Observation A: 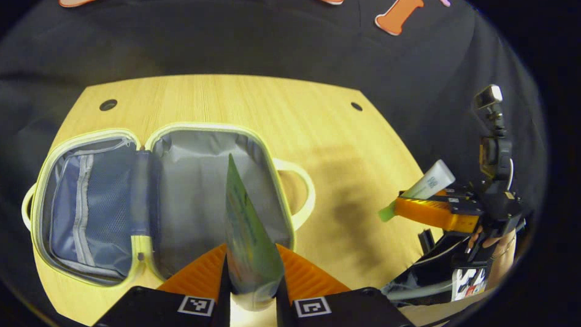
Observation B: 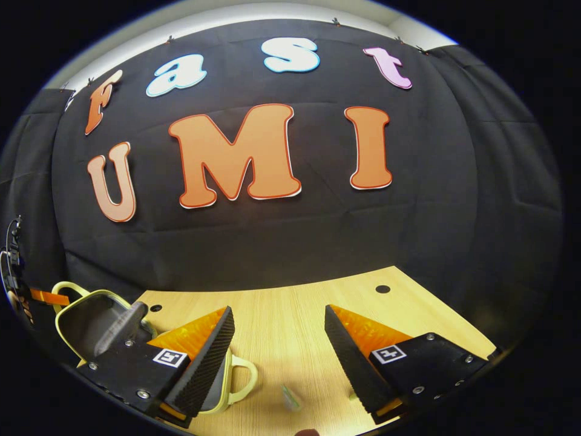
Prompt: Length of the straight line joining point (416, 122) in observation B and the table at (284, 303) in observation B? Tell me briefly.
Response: Estimated: 89.8 cm.

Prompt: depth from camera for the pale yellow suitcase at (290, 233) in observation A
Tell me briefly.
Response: Depth: 28.7 cm.

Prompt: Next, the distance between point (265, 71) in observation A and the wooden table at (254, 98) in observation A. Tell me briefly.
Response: I'd say 13.4 cm.

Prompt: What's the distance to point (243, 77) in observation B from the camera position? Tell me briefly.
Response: Estimated at 43.2 cm.

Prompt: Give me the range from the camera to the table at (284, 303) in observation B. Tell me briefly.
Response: It's about 60.4 cm away.

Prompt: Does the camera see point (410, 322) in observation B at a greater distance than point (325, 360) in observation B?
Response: Yes.

